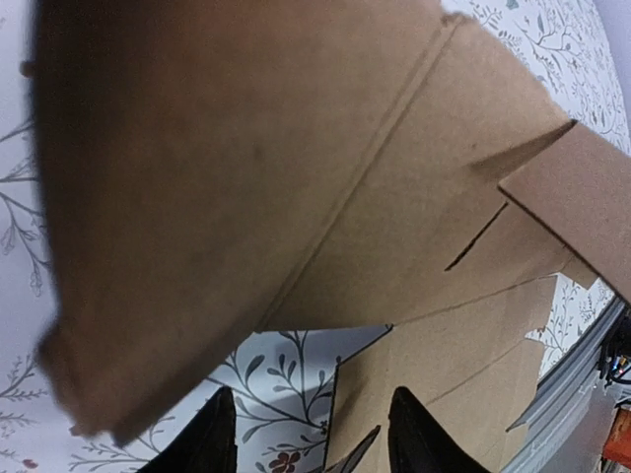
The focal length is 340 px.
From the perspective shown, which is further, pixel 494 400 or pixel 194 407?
pixel 494 400

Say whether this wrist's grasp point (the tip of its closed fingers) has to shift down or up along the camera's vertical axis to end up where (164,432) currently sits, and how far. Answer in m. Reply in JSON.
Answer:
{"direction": "down", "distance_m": 0.032}

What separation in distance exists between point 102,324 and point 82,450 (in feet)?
0.206

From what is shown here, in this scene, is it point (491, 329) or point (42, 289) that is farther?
point (491, 329)

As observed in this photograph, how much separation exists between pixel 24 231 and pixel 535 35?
0.406 m

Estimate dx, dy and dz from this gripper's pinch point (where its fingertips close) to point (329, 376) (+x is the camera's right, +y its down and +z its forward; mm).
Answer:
(8, 16, 55)

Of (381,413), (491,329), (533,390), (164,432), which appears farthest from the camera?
(533,390)

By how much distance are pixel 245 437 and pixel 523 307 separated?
20.6 cm

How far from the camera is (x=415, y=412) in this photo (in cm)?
7.5

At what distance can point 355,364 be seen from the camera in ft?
0.469

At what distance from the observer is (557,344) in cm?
25.9

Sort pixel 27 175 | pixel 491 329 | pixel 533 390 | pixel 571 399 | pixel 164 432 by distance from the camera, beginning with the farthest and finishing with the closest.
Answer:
pixel 571 399 > pixel 533 390 > pixel 491 329 > pixel 164 432 > pixel 27 175

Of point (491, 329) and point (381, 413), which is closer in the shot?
point (381, 413)

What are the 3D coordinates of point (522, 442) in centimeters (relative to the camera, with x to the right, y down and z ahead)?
(21.0, 21.2, 24.6)

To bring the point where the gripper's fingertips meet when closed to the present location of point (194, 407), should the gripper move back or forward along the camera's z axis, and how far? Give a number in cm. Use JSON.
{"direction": "forward", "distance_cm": 2.9}

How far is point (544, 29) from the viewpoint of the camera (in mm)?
254

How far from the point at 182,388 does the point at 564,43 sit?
480 millimetres

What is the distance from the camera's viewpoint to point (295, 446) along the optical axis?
0.463 ft

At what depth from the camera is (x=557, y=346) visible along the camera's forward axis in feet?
0.853

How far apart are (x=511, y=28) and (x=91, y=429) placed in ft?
1.269

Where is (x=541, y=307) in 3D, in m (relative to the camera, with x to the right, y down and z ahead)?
(0.192, 0.064, 0.232)

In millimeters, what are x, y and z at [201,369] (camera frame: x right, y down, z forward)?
(-44, 55, 121)

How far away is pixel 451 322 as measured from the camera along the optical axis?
6.64 inches

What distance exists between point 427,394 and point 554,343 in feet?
0.626

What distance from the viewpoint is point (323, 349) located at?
146 millimetres

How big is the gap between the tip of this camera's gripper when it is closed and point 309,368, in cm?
5.1

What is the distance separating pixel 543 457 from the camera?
28.1 cm
